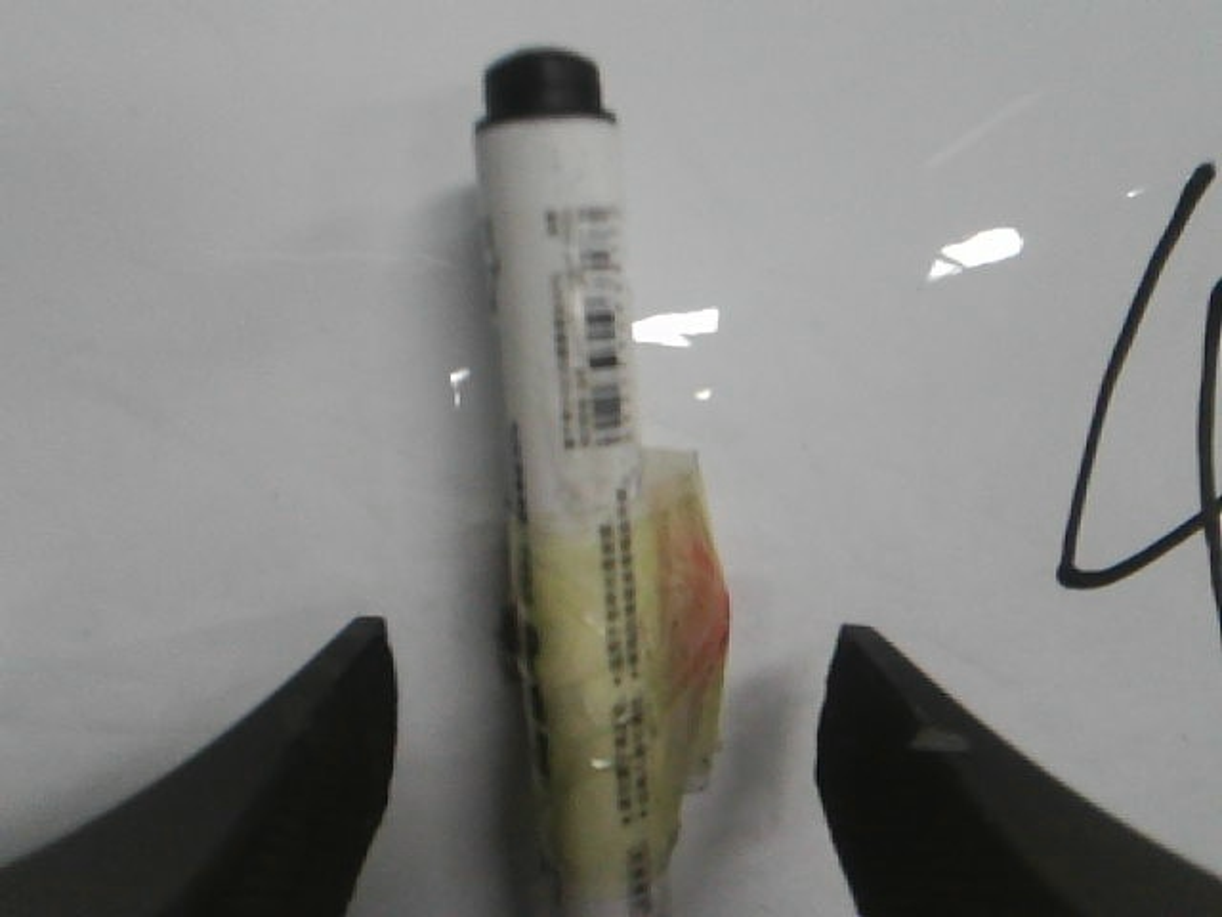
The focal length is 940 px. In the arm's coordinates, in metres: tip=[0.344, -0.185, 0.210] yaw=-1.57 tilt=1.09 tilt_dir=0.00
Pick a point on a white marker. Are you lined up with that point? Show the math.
White marker: at (575, 344)
Spot straight below the gripper: (609, 688)
Gap right in the image ≈ -0.005 m
Gap up in the image ≈ 0.021 m
Image right, in the arm's axes = (cos(yaw), sin(yaw)) = (cos(-1.57), sin(-1.57)) = (0.001, -1.000)
Image up, in the arm's axes = (-sin(yaw), cos(yaw)) = (1.000, 0.001)
Move = gap right × image right + gap up × image up = -0.005 × (0.001, -1.000) + 0.021 × (1.000, 0.001) = (0.021, 0.005) m
Target = tip + move = (0.344, -0.185) + (0.021, 0.005) = (0.365, -0.180) m
Length of the move = √(0.021² + 0.005²) = 0.022 m
Lined up (within 0.02 m)? 0.022 ≥ 0.02, so no
